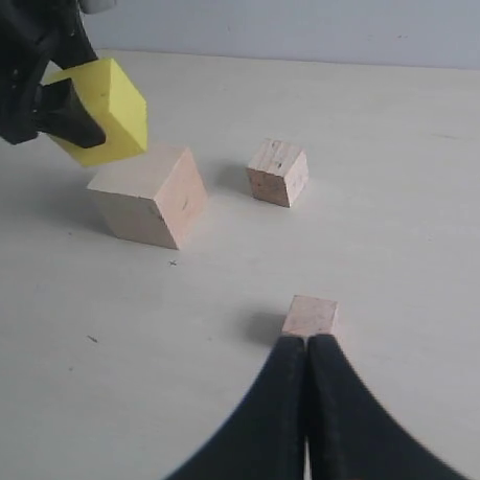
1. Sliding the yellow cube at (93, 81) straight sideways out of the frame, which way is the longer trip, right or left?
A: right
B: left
A
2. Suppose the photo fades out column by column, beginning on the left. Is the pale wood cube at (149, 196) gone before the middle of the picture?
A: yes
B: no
A
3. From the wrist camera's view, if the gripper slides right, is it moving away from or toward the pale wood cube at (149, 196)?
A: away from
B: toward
A
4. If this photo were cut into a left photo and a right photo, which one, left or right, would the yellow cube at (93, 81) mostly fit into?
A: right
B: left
B
